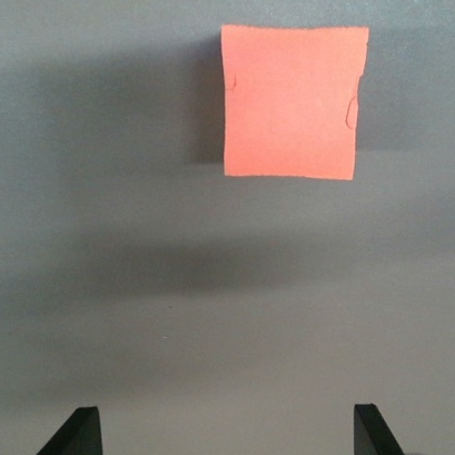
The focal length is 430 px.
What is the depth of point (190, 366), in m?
0.32
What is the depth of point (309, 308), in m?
0.30
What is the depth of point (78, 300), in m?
0.30
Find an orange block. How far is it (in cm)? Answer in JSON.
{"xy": [292, 80], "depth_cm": 19.1}
